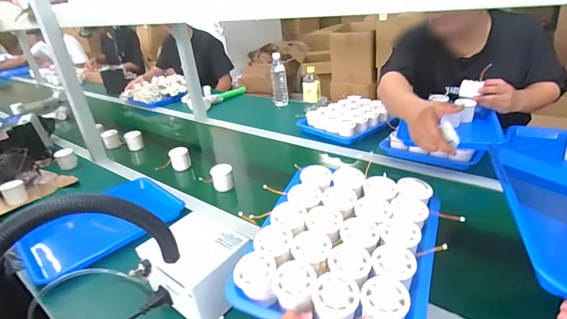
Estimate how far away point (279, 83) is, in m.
1.511
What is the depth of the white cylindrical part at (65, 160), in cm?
118.5
